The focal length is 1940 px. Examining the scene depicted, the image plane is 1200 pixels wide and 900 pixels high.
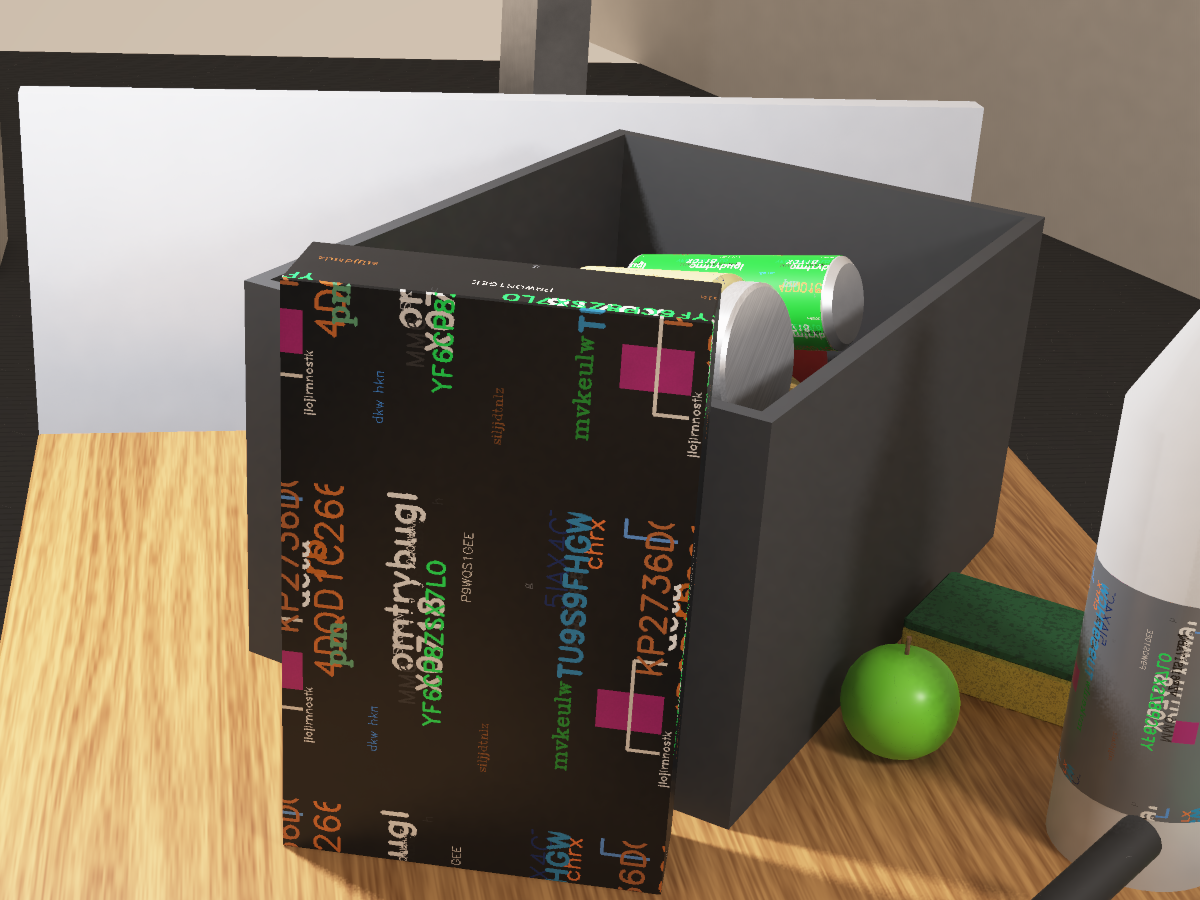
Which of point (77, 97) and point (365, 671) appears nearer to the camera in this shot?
point (365, 671)

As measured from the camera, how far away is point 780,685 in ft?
3.205

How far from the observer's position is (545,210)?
4.076 ft

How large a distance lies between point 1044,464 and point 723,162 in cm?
195.1

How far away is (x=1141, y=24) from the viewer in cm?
393.3

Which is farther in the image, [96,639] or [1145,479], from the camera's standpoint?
[96,639]

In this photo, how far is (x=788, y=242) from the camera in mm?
1278

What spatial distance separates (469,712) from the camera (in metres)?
0.884

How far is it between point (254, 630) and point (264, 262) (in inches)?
16.81

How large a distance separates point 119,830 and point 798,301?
0.450m

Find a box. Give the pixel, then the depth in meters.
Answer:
(488, 558), 0.851 meters

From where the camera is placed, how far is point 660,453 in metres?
0.820

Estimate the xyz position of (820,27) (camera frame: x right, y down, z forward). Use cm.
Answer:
(54.6, -104.6, 481.2)

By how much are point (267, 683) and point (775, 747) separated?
280mm

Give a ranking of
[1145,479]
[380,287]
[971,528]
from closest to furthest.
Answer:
[380,287]
[1145,479]
[971,528]

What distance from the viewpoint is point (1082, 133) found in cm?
412.1

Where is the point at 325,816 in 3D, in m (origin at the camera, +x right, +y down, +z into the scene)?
(-0.130, 0.173, 0.917)

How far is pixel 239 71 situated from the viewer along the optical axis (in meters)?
5.153
